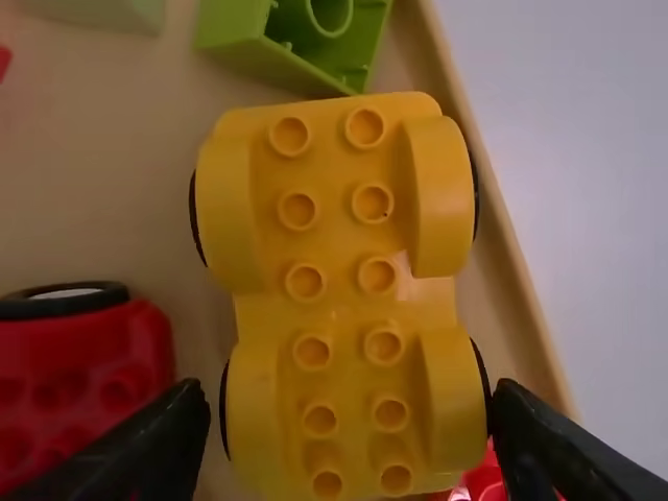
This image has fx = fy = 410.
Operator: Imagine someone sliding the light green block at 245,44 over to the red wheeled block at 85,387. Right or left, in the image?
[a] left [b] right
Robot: [a]
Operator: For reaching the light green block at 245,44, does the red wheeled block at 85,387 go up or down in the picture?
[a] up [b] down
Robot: [a]
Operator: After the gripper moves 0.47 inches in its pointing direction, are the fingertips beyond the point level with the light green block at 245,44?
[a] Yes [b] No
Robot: [b]
